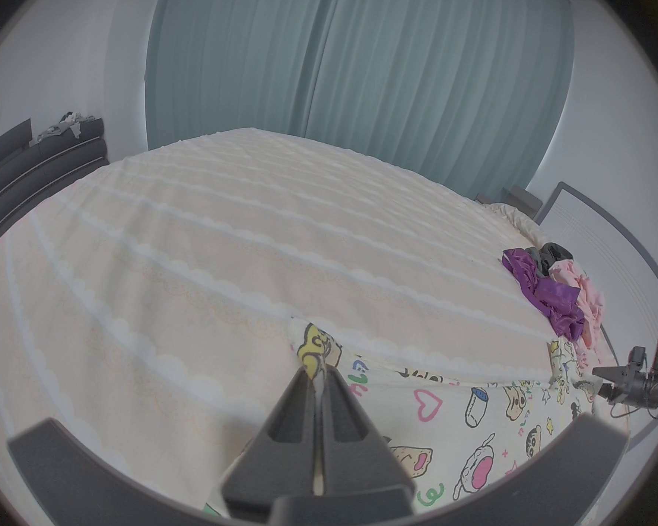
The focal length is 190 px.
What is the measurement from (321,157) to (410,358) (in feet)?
2.077

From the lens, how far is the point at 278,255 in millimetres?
200

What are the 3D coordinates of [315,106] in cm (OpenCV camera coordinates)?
(-7.1, -99.1, 102.0)

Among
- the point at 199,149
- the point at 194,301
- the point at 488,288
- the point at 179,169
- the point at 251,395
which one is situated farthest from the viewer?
the point at 199,149

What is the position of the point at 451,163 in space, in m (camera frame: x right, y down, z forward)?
(0.832, -0.672, 1.108)

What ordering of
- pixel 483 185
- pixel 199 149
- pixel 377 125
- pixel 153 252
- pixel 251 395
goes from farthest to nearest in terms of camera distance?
pixel 483 185 → pixel 377 125 → pixel 199 149 → pixel 153 252 → pixel 251 395

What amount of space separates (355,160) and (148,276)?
0.755 meters

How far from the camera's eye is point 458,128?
0.956 m

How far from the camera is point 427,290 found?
224mm

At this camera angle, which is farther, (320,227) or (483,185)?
(483,185)

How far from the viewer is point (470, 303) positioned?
0.229 meters

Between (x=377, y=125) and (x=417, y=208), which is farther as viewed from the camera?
(x=377, y=125)

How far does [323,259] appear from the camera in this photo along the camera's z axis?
0.704 feet

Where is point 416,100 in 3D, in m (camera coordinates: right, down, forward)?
(0.541, -0.985, 0.910)

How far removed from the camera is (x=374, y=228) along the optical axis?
306 millimetres

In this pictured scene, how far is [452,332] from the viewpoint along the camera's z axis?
18.3 centimetres

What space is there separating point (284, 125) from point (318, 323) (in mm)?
1374

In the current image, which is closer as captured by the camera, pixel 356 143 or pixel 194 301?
pixel 194 301

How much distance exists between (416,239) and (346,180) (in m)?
0.240

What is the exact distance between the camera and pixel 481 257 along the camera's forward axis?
1.184ft

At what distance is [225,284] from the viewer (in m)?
0.156

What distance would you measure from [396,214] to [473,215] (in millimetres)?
492

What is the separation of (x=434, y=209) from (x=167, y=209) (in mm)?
602
